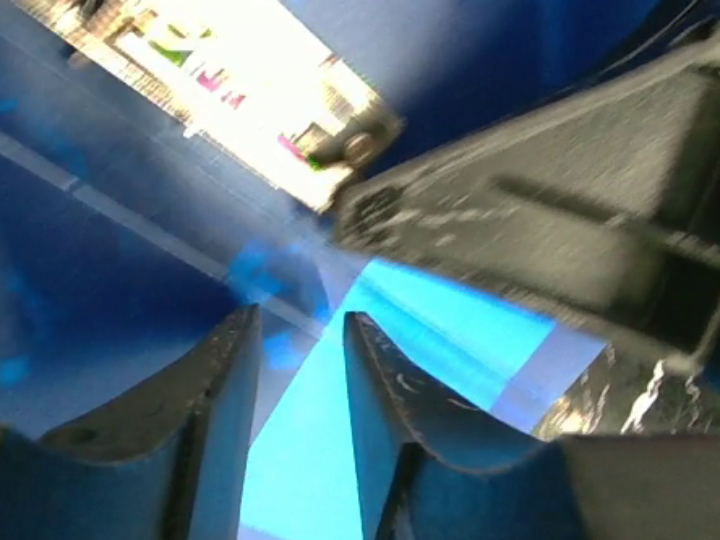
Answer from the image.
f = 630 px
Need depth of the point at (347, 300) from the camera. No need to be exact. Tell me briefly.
The estimated depth of the point at (347, 300) from the camera is 0.17 meters.
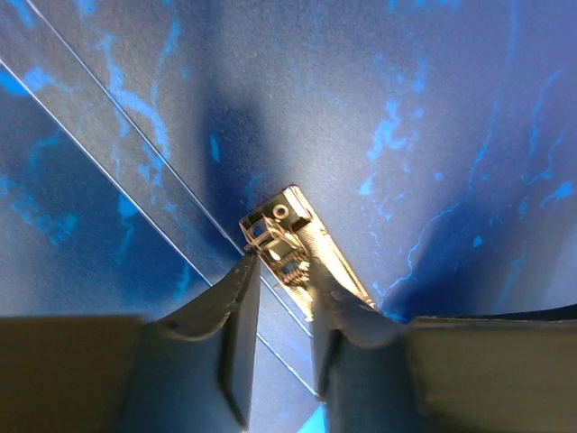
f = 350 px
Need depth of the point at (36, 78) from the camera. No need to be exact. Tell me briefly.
The estimated depth of the point at (36, 78) from the camera is 0.11 meters.
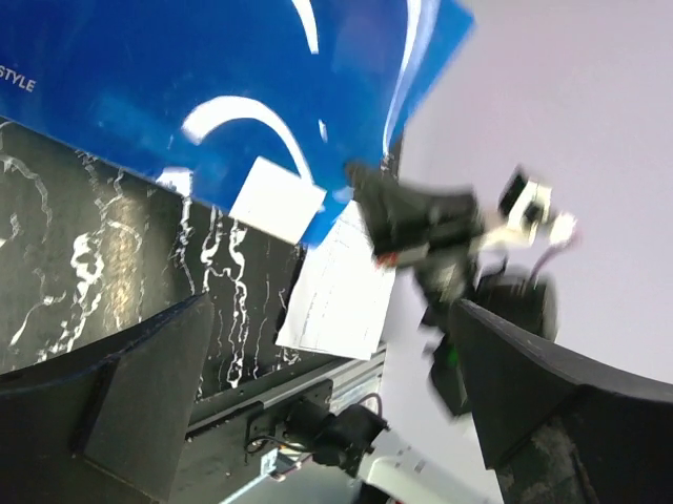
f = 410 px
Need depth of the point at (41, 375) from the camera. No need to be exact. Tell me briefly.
The estimated depth of the point at (41, 375) from the camera is 0.07 meters.
